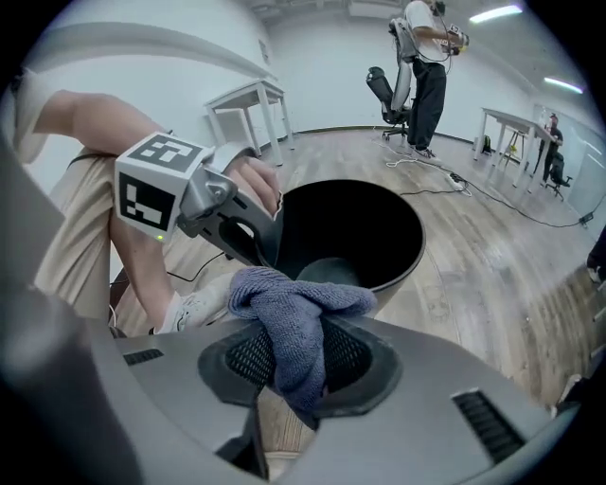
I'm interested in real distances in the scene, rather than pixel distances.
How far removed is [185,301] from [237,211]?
31.9 centimetres

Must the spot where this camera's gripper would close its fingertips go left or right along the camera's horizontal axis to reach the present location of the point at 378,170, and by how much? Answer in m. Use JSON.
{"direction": "right", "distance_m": 0.555}

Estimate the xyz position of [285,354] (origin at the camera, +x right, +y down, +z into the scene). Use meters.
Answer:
(-0.010, 0.069, 0.074)

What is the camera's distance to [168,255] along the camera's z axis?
60.6cm

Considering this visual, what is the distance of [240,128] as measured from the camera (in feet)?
4.888

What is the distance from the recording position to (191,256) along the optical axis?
0.562 metres

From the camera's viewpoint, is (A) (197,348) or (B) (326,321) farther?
(B) (326,321)

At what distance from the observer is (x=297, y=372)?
7.5cm

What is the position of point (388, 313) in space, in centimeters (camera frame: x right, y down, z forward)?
(20.8, 17.2, 29.1)

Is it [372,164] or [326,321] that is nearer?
[326,321]

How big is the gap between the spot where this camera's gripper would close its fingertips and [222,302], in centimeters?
33.9

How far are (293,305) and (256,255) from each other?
13.0 cm

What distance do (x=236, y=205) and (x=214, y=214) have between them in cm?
3.0

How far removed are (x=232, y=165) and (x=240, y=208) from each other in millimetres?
46

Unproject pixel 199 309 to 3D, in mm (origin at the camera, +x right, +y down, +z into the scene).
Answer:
(-256, 171, 295)

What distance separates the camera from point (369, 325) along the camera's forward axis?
7.1cm

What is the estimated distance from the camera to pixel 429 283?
312 millimetres

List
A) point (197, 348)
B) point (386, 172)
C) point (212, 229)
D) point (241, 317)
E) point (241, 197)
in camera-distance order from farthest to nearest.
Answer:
point (386, 172) > point (212, 229) > point (241, 197) > point (241, 317) > point (197, 348)

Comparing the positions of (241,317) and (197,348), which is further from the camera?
(241,317)

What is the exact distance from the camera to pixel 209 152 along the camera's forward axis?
11.0cm

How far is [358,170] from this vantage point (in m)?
0.920

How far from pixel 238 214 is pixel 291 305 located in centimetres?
10.5

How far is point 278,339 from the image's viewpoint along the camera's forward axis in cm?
7.5

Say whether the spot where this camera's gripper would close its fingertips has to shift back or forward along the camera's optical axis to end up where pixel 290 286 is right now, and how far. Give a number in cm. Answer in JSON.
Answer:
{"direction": "back", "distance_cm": 2.0}

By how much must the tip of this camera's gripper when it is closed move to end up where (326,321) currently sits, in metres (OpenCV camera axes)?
(0.023, -0.001, -0.022)

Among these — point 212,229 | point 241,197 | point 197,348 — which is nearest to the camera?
point 197,348

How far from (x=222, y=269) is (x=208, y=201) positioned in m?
0.452
